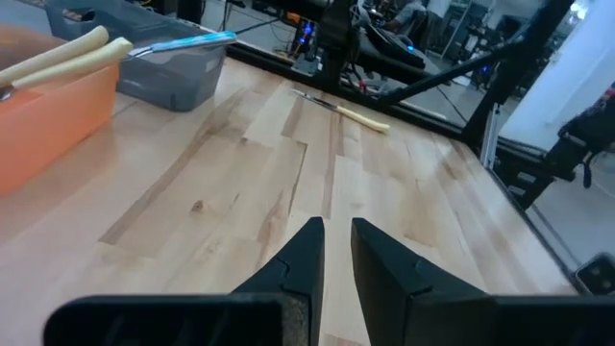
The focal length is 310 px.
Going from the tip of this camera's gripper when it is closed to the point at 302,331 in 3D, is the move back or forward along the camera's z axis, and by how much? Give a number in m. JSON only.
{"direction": "back", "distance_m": 0.064}

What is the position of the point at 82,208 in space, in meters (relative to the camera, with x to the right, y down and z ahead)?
(-0.182, 0.025, 0.246)

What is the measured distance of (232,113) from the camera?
1.529 feet

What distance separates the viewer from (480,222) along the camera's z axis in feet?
1.450

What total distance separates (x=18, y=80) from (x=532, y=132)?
4.763m

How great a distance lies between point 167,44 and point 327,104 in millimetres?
321

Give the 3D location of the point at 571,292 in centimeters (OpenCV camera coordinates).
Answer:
(31.3, 13.9, 36.9)

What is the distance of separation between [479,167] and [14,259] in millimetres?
697

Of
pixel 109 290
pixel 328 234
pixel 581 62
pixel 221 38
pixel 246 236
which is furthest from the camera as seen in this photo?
pixel 581 62

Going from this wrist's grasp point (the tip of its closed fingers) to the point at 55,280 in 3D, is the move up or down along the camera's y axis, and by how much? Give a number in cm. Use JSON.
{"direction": "down", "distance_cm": 4.7}

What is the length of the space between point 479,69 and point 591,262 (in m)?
0.442

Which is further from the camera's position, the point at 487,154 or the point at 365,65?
the point at 365,65

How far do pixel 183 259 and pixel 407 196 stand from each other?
0.307 m

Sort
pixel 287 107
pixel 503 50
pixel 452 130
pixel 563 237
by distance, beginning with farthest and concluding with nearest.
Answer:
pixel 563 237 → pixel 452 130 → pixel 503 50 → pixel 287 107

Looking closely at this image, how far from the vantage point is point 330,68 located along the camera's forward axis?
0.692 metres

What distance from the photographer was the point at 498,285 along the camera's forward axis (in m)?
0.335

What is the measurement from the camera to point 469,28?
410.5 cm

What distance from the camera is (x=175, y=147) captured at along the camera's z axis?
13.83 inches

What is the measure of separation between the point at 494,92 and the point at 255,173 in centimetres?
59.7

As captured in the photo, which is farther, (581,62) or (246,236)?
(581,62)

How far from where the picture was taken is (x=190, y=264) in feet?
0.777

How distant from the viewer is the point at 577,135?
728mm

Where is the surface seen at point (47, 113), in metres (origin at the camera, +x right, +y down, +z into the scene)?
(-0.205, -0.049, 0.240)

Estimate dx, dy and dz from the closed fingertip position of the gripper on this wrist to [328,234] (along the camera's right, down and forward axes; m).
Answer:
(0.008, 0.040, 0.208)

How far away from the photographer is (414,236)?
36.0cm

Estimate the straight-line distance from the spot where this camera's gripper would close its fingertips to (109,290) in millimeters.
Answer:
178
